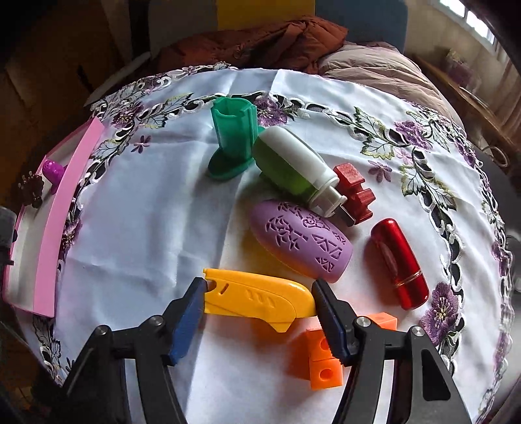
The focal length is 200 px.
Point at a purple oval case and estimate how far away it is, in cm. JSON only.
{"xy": [299, 237], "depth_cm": 12.0}
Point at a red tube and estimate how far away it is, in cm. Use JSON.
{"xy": [407, 277], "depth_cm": 11.0}
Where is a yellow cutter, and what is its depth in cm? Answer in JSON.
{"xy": [272, 299], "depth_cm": 10.6}
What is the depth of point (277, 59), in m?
0.383
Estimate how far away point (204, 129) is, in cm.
19.8
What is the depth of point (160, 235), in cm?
14.9
